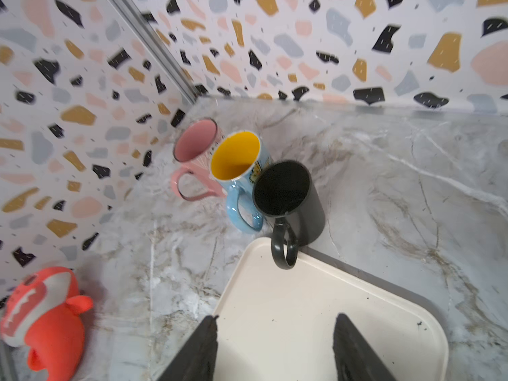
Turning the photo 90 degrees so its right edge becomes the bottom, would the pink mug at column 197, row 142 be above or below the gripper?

above

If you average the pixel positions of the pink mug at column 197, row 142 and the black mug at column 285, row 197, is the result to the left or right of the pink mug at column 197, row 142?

right

